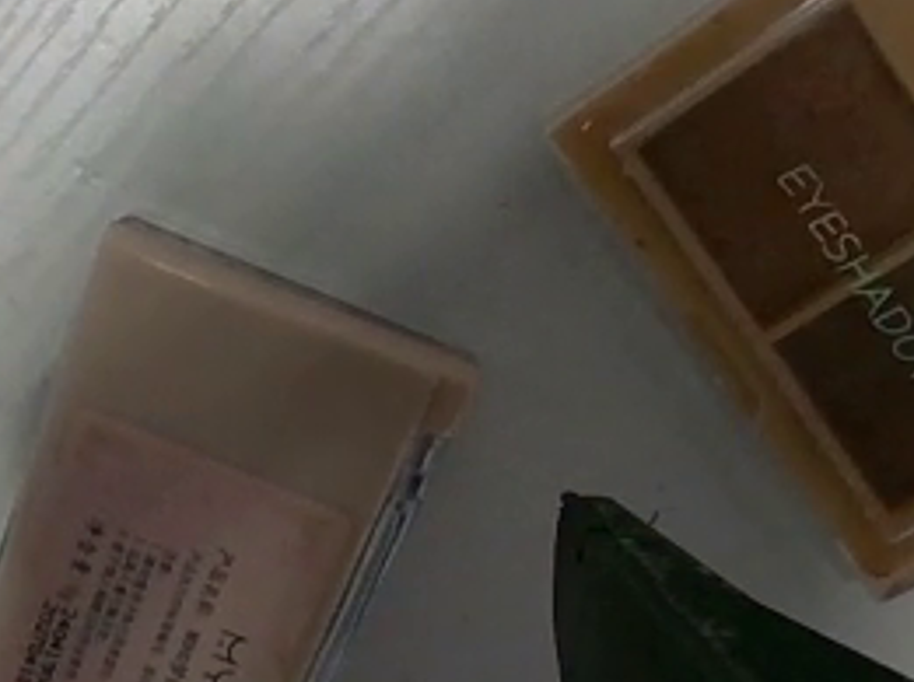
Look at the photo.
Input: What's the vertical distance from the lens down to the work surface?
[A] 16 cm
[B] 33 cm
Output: [A]
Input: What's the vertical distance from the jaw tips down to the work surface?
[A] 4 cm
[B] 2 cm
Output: [B]
